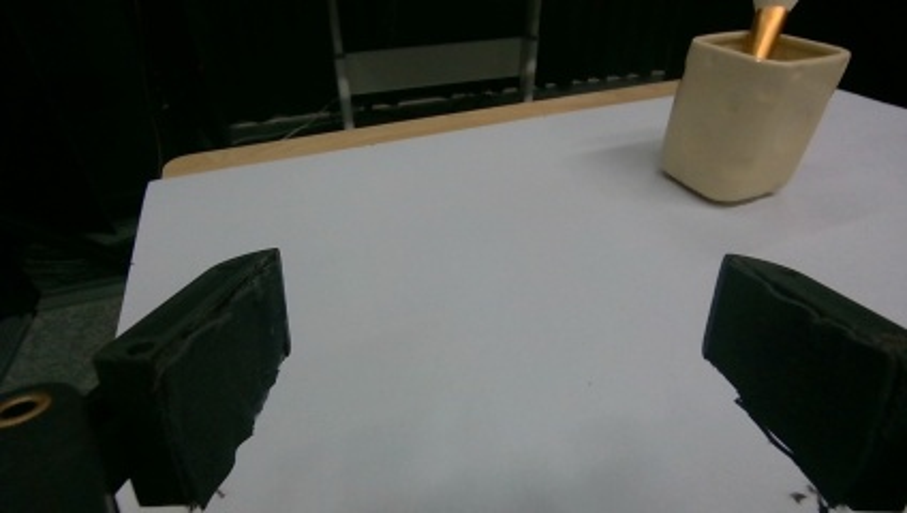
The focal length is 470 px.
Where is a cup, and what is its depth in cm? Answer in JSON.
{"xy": [751, 114], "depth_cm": 32.1}
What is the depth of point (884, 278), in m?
0.300
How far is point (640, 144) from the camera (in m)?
0.466
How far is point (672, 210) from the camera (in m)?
0.365
